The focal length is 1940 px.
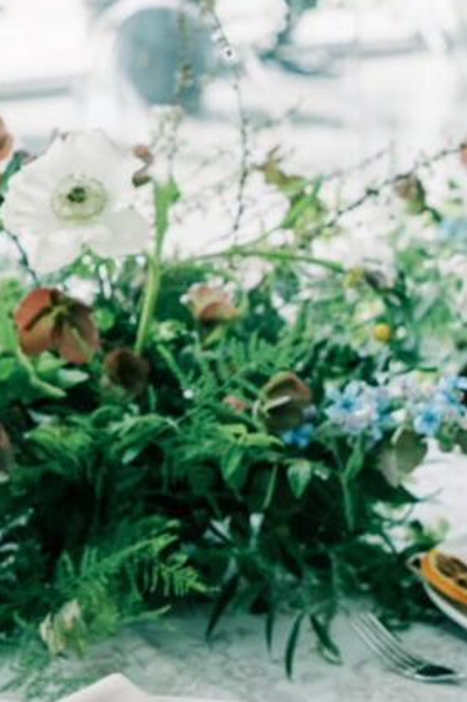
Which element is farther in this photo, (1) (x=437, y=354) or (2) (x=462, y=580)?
(1) (x=437, y=354)

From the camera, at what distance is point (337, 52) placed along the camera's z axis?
2.35 metres

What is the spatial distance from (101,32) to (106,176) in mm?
1367

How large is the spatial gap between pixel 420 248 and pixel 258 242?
0.29 metres

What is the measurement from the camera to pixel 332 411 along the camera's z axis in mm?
1242

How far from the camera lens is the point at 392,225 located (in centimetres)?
167

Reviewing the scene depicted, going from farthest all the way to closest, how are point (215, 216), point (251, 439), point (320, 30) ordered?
point (320, 30)
point (215, 216)
point (251, 439)

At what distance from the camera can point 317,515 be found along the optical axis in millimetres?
1270

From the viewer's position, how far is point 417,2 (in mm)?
2609

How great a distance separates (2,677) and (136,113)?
51.0 inches

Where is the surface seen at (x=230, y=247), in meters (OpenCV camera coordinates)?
(0.00, -0.07, 1.32)

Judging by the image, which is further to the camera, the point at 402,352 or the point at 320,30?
the point at 320,30

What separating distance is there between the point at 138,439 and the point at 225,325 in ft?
0.33

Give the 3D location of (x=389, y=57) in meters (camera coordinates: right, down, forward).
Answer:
(0.19, -0.36, 2.41)

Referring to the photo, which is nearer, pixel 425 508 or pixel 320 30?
pixel 425 508

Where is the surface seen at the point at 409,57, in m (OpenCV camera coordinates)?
(0.23, -0.38, 2.50)

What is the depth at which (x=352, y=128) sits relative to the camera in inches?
89.6

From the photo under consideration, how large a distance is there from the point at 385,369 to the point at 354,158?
95cm

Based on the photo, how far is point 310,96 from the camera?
2395 millimetres

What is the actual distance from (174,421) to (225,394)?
6cm

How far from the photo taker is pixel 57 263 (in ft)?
3.74

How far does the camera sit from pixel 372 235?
1.64 metres

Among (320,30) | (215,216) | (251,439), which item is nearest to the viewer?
(251,439)
